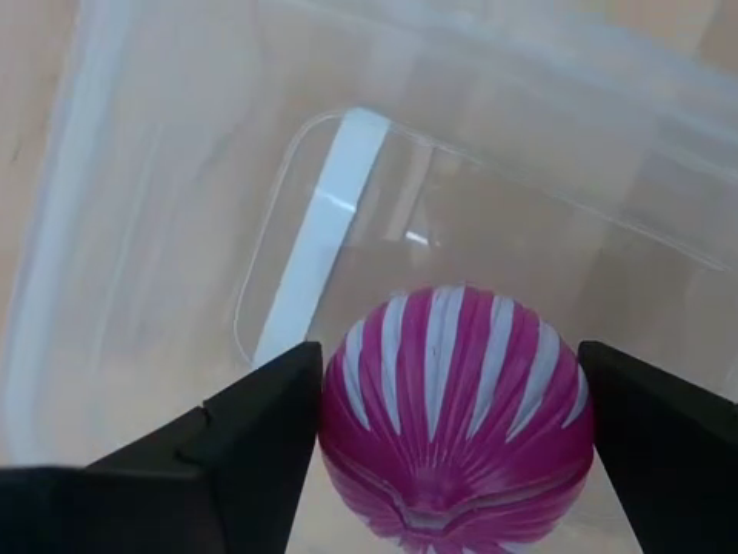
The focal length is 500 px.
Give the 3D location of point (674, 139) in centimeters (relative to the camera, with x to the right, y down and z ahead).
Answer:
(7.5, -3.4, 11.6)

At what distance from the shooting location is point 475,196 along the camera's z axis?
0.420ft

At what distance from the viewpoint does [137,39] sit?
0.141 meters

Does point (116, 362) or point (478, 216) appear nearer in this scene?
point (478, 216)

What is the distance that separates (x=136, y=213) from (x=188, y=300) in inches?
1.15

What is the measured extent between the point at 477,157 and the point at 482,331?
6.0cm

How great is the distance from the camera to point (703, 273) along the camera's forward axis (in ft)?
0.390

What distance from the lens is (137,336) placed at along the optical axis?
15.6 centimetres

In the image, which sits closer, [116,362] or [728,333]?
[728,333]

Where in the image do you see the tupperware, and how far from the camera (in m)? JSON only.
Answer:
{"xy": [97, 183], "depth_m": 0.151}

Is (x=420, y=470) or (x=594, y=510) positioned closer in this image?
(x=420, y=470)

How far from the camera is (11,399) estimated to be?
0.558 ft

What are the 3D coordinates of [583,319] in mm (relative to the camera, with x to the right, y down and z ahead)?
(57, 11, 127)

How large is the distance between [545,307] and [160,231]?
0.110 meters

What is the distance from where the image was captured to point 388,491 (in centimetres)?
8.0

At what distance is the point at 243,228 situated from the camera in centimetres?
14.3

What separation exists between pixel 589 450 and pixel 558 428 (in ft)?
0.038

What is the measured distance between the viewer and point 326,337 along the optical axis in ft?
0.470
